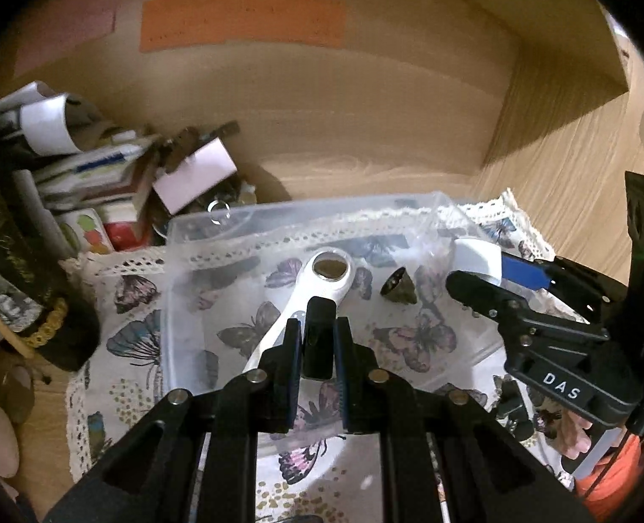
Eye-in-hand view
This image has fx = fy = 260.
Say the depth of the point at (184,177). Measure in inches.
7 inches
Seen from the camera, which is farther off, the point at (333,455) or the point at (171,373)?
the point at (333,455)
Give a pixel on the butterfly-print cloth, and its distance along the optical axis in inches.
(120,325), 6 inches
